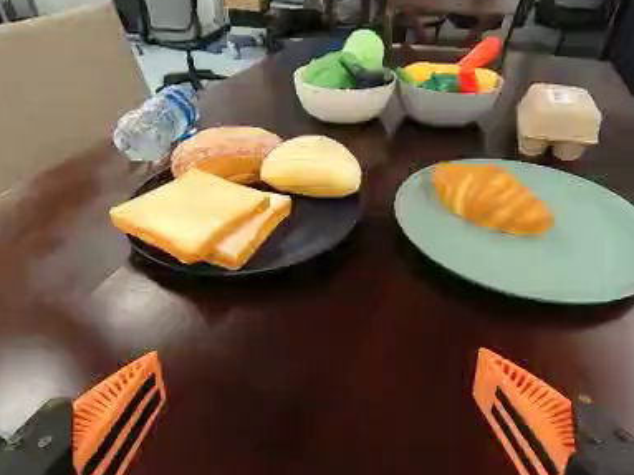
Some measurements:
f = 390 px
Which side of the egg carton near (x=558, y=116) do I nudge, right or left, so it ends up closer to the middle of the image?
Answer: right
With the camera turning leftward, would whatever is at the centre of the current view leave the shot later or earlier than the golden croissant near (x=494, y=199)?
Answer: later
To look directly at the egg carton near (x=558, y=116), should a person sharing the camera's viewpoint turn left or right?
Answer: right
Swiping on a touchscreen showing this image from the golden croissant near (x=494, y=199) straight over to the brownish roll near (x=224, y=154), would the swipe go left or right?
Answer: left
Looking from the camera, on which side of the round bun near (x=313, y=167) would you fail to find the plastic bottle near (x=156, y=123), left or right?
Answer: right
